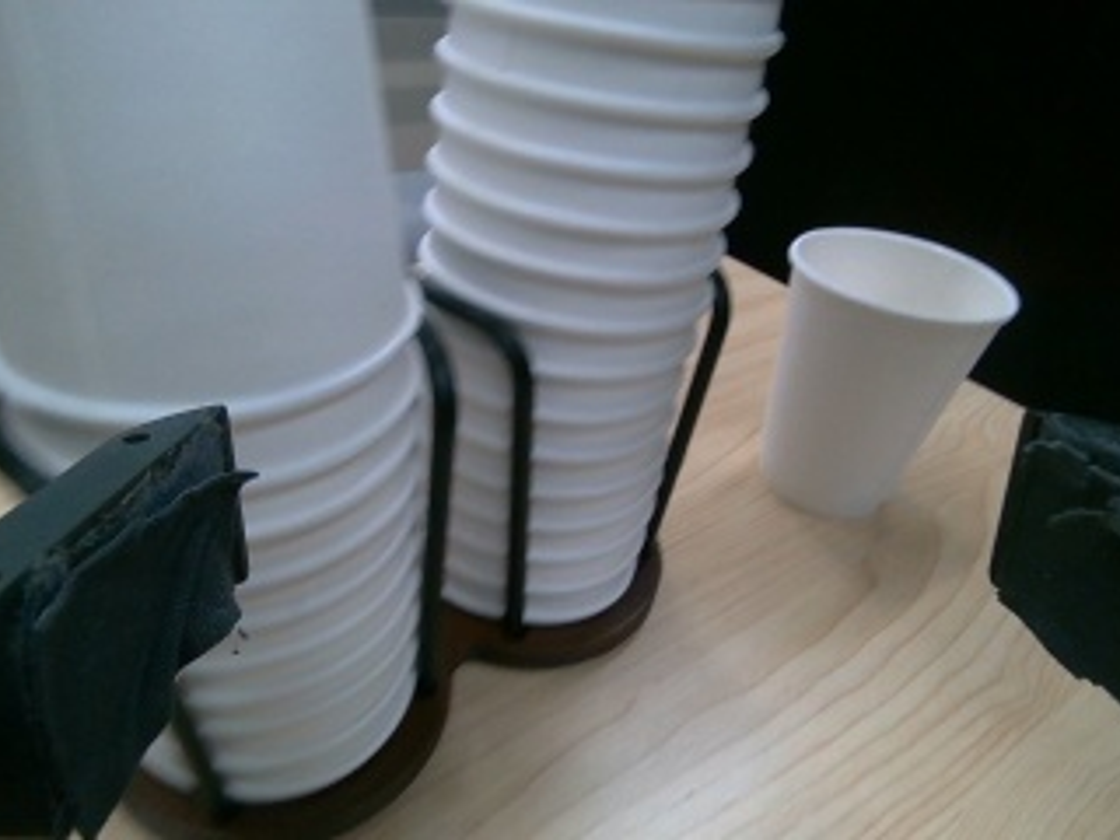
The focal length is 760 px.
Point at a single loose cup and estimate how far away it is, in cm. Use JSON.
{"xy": [876, 369], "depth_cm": 29.1}
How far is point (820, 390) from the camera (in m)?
0.31
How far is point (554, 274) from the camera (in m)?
0.19
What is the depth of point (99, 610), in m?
0.06
